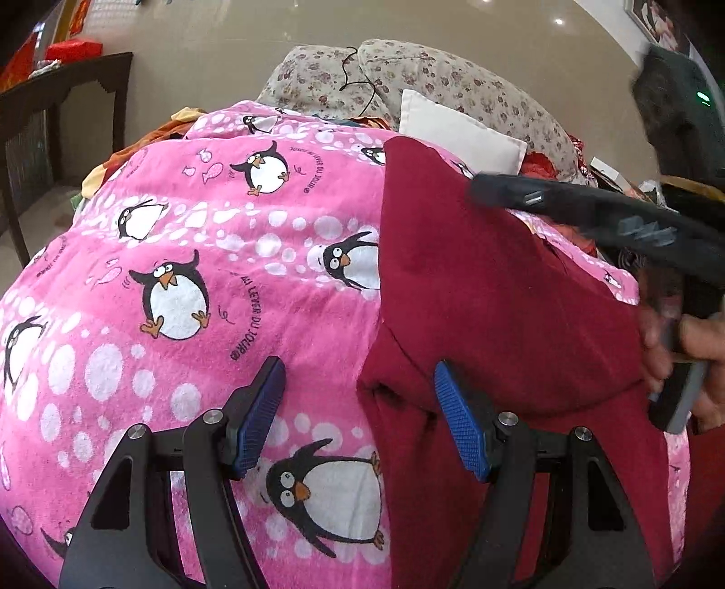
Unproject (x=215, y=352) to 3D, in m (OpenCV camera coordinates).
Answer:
(-0.061, 0.024, 0.106)

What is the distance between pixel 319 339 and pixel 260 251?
0.229ft

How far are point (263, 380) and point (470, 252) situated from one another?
0.397 ft

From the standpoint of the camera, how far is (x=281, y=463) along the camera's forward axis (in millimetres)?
93

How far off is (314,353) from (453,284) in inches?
3.11

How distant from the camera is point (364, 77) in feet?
2.05

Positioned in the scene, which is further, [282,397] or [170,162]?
[170,162]

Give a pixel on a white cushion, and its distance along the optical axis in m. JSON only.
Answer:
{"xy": [458, 132], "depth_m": 0.624}

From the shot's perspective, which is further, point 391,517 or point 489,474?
point 391,517

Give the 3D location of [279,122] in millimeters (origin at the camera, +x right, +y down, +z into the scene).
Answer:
(-110, -243, 323)

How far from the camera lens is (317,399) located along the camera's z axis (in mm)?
116

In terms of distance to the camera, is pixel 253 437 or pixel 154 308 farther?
pixel 154 308

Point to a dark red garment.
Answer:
[490,308]

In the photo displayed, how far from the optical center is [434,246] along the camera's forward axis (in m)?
0.14

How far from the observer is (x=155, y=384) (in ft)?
0.28

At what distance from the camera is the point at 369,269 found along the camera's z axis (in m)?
0.18

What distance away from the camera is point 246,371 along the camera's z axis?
0.354 feet

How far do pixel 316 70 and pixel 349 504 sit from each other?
0.90 meters

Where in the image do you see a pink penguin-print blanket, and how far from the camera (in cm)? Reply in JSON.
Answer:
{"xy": [204, 254], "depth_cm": 13.7}

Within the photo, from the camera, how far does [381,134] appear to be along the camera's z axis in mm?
270
